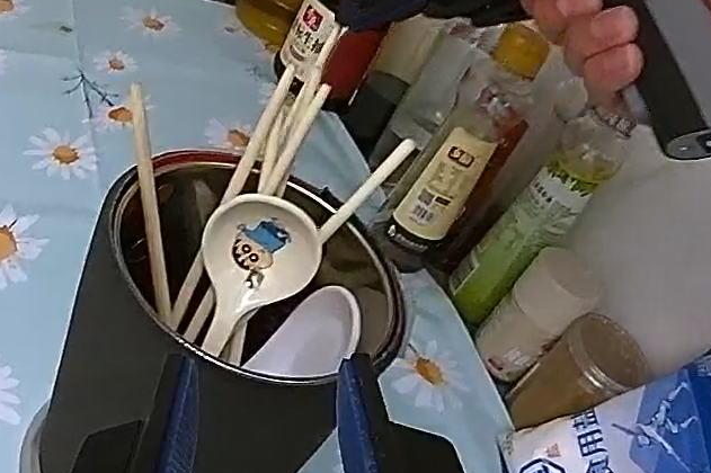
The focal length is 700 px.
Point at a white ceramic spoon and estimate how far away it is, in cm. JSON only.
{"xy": [258, 246], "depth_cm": 25.7}
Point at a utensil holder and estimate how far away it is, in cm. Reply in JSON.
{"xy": [258, 424], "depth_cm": 19.9}
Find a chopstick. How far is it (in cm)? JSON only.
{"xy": [152, 235], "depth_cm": 23.5}
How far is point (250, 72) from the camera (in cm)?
67.2
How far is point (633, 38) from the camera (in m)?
0.226
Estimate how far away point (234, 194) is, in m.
0.255
